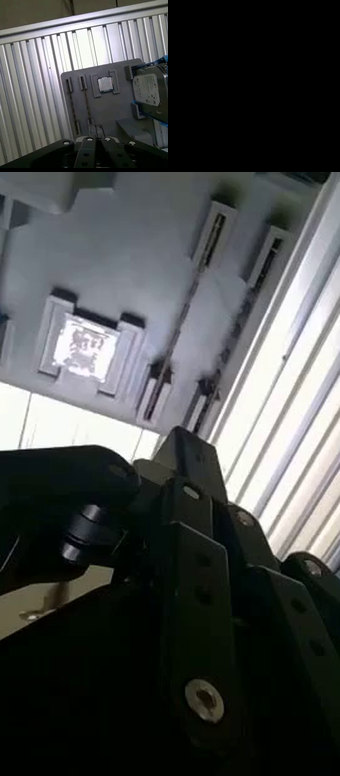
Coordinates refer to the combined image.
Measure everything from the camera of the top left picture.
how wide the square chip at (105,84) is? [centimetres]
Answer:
3.4 cm
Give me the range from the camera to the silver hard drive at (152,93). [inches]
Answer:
10.5 in
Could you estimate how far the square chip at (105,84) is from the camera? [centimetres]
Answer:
35.0 cm
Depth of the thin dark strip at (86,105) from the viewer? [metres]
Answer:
0.362 m
